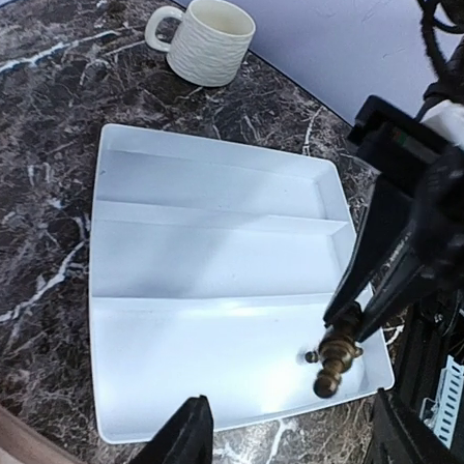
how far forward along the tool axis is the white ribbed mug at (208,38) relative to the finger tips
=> ~36.7 centimetres
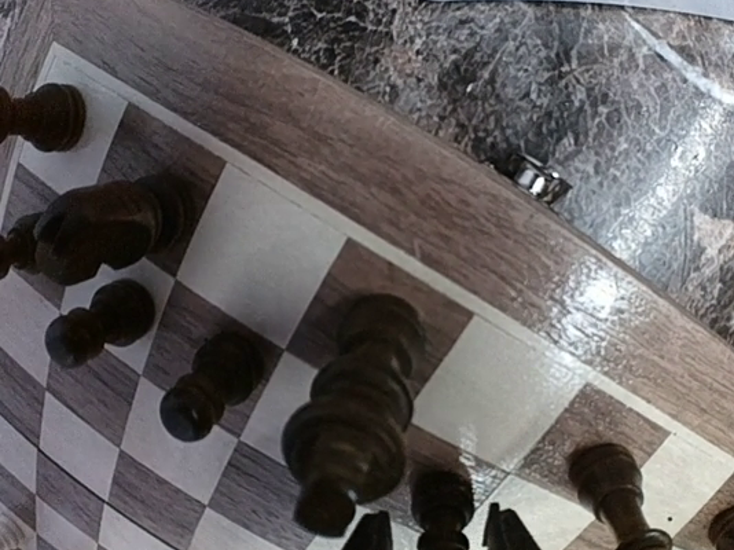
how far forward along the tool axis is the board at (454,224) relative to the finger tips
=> ~2.7 centimetres
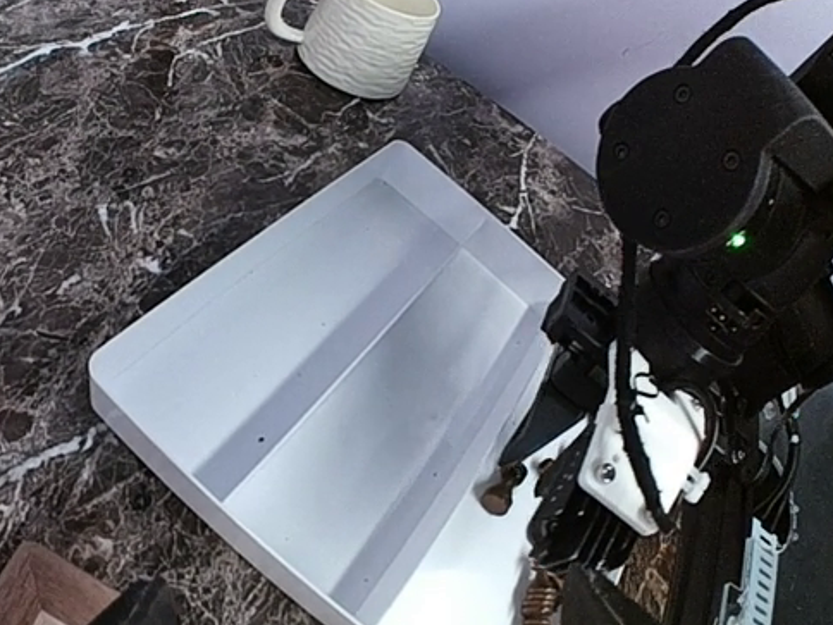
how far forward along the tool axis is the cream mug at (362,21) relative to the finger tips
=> ~40.1 centimetres
